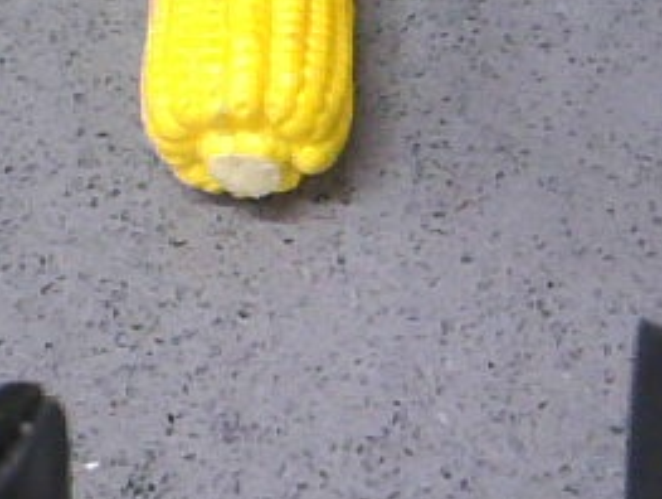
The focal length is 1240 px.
the depth at pixel <167, 470>? Tell me briefly.
Estimated at 27.1cm.
Next: pixel <592, 26> or pixel <200, 180>, which is closer to the camera? Tell me briefly.
Going with pixel <200, 180>.
What depth would a depth sensor at the camera report for pixel <544, 447>? Tell me briefly.
Looks like 27.7cm.
What's the as-the-crow-flies distance from pixel <544, 447> to pixel <200, 180>? Tell me briefly.
Just about 9.9cm.
